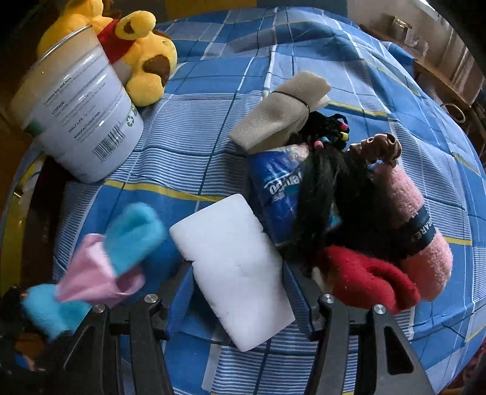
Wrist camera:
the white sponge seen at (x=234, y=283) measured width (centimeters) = 6
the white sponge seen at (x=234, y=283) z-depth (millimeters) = 110
